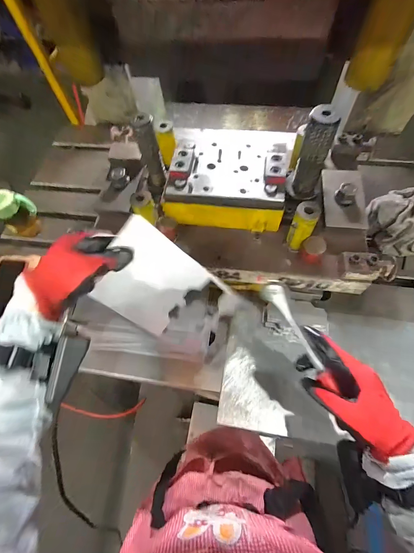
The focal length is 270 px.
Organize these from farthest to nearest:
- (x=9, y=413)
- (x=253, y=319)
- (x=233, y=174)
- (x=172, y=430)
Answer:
(x=172, y=430) → (x=253, y=319) → (x=233, y=174) → (x=9, y=413)

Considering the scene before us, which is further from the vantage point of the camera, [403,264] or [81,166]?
[81,166]

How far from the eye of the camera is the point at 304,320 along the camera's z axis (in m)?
0.58

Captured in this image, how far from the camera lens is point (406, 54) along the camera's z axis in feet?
2.21

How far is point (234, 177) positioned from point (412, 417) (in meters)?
0.58

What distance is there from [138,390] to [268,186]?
1273 mm

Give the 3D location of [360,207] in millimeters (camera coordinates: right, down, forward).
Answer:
(315, -143, 554)

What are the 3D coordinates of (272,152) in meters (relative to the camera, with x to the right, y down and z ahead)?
(0.128, -0.242, 0.529)

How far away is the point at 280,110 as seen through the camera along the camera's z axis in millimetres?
1295

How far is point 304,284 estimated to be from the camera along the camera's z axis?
533mm

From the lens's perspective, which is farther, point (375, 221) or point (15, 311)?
point (375, 221)

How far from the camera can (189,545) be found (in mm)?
225

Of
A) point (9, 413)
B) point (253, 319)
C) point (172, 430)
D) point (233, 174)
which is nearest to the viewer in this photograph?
point (9, 413)

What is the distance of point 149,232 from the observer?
33.9 cm

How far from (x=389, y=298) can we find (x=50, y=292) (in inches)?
25.38

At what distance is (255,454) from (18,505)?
51.3 centimetres

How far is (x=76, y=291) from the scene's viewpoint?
29.8cm

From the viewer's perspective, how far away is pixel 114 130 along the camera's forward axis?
0.69 meters

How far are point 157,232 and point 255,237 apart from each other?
0.27m

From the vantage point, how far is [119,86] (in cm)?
84.2

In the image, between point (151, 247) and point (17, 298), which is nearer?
point (17, 298)

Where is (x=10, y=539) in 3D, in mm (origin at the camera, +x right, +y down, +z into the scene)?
(-171, 230, 235)

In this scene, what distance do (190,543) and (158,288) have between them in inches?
10.27
